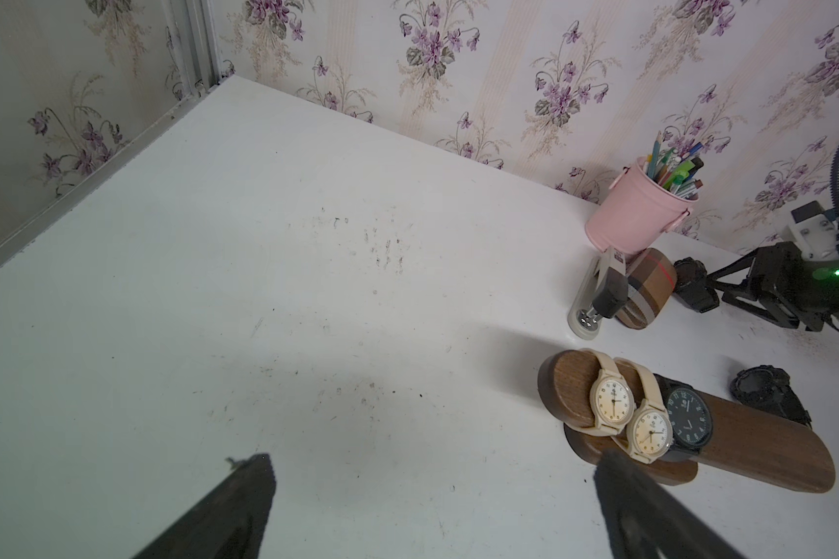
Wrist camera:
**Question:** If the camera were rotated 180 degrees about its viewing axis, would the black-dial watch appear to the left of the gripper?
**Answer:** Yes.

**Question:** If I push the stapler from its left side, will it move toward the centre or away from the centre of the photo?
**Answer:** Away from the centre.

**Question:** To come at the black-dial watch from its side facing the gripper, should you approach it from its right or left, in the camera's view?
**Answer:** Left.

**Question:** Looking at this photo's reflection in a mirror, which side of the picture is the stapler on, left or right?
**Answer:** Left.

